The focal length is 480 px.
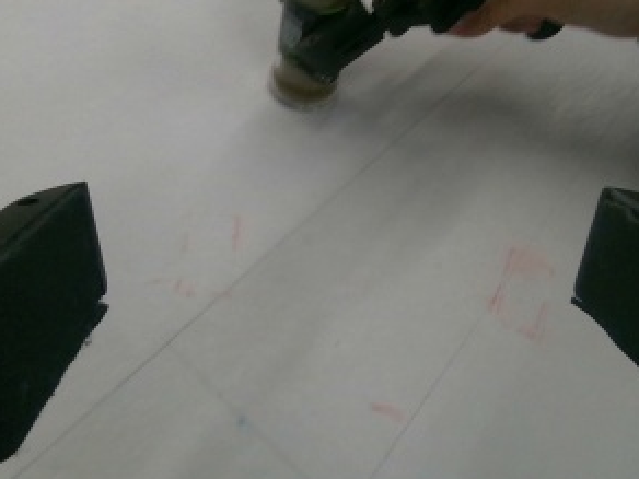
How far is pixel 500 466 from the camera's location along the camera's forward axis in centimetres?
18.6

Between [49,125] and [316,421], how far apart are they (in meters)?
0.192

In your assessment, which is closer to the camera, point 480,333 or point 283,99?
point 480,333

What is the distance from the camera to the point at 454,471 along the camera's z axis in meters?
0.182

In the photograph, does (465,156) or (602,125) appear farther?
(602,125)

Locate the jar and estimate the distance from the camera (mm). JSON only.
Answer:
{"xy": [305, 88], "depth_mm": 260}

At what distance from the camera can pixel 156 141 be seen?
0.241 meters

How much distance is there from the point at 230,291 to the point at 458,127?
17.3 centimetres

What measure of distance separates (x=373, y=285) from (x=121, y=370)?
112 millimetres

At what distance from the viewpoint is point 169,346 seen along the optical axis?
0.187m

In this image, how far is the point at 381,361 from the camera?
20.0 centimetres

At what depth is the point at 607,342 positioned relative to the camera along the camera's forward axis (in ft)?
0.742

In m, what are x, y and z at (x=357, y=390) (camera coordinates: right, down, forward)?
(0.015, 0.061, 0.191)

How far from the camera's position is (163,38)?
0.285m

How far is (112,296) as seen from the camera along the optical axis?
0.193 meters

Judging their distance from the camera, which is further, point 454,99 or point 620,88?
point 620,88

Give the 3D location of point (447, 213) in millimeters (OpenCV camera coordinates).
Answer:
(67, -14, 250)

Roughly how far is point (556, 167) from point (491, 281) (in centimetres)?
10.1
